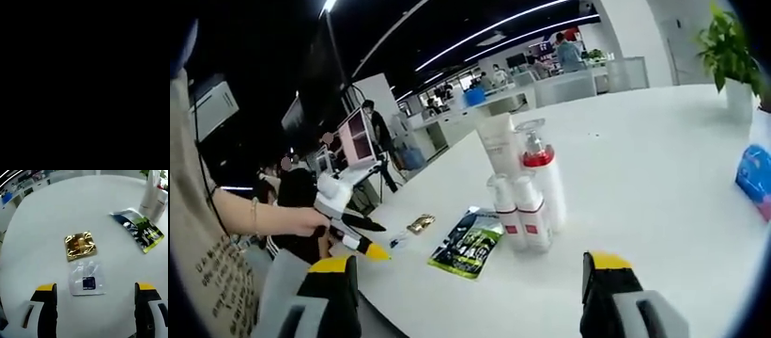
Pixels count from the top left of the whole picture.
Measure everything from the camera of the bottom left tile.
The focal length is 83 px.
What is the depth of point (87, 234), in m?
0.193
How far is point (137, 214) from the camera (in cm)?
23.3
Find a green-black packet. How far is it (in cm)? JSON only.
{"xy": [138, 229], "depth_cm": 19.6}
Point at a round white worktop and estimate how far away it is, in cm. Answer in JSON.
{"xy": [57, 215], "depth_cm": 24.4}
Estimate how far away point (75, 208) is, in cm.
25.7
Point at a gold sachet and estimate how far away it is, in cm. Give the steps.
Position in the image: (80, 245)
Endpoints: (66, 249), (93, 242)
Apparent span = √((93 - 66)² + (249 - 242)²) = 28 px
Physical span ≈ 6.2 cm
Depth = focal length × physical span / apparent span = 83 × 6.2 / 28 = 18.4 cm
